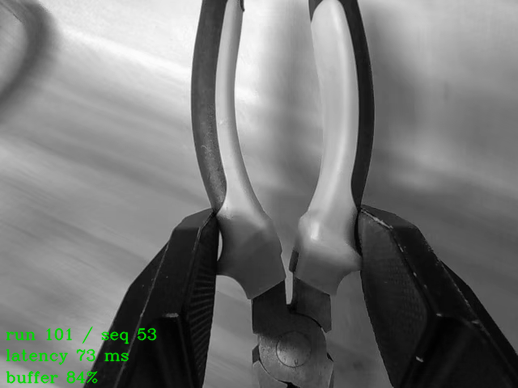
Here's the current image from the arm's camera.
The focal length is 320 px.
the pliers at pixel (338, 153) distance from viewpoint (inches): 3.4
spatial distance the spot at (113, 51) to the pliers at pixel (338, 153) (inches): 4.9
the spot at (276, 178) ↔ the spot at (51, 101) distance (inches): 4.3
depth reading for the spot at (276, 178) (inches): 5.1
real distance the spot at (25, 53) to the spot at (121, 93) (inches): 2.1
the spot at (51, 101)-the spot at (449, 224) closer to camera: spot at (449, 224)
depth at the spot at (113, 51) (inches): 5.9
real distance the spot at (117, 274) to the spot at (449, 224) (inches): 5.1
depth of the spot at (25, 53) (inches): 5.9
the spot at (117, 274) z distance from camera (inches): 5.0
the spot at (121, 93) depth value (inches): 5.7
